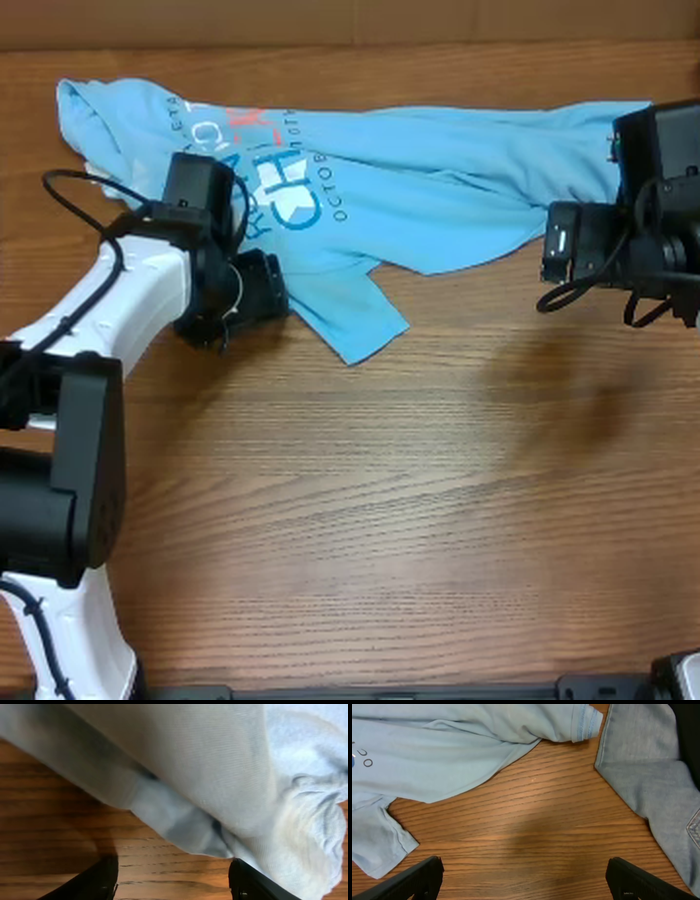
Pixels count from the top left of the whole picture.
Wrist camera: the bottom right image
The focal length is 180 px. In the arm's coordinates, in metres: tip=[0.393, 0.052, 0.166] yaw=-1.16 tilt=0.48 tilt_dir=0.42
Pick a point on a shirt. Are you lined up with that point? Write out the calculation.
Shirt: at (450, 753)
Where the gripper would land: (525, 830)
Gap right in the picture ≈ -0.121 m
Gap up in the picture ≈ 0.120 m
Picture right, in the arm's axes = (cos(yaw), sin(yaw)) = (cos(-1.16), sin(-1.16)) = (0.399, -0.917)
Picture up, in the arm's axes = (-sin(yaw), cos(yaw)) = (0.917, 0.399)
Move = gap right · picture right + gap up · picture up = -0.121 · (0.399, -0.917) + 0.120 · (0.917, 0.399) = (0.062, 0.159) m
New position = tip + move = (0.393, 0.052) + (0.062, 0.159) = (0.455, 0.211) m
Distance to move = √(0.062² + 0.159²) = 0.171 m
Lined up (within 0.02 m)? 0.171 ≥ 0.02, so no
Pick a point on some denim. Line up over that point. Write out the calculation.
Denim: at (646, 775)
Where the gripper would land: (525, 830)
Gap right in the picture ≈ 0.172 m
Gap up in the picture ≈ 0.081 m
Picture right, in the arm's axes = (cos(yaw), sin(yaw)) = (cos(-1.16), sin(-1.16)) = (0.399, -0.917)
Picture up, in the arm's axes = (-sin(yaw), cos(yaw)) = (0.917, 0.399)
Move = gap right · picture right + gap up · picture up = 0.172 · (0.399, -0.917) + 0.081 · (0.917, 0.399) = (0.143, -0.125) m
New position = tip + move = (0.393, 0.052) + (0.143, -0.125) = (0.536, -0.073) m
Distance to move = √(0.143² + (-0.125)²) = 0.190 m
Lined up before moving (within 0.02 m)? 0.190 ≥ 0.02, so no
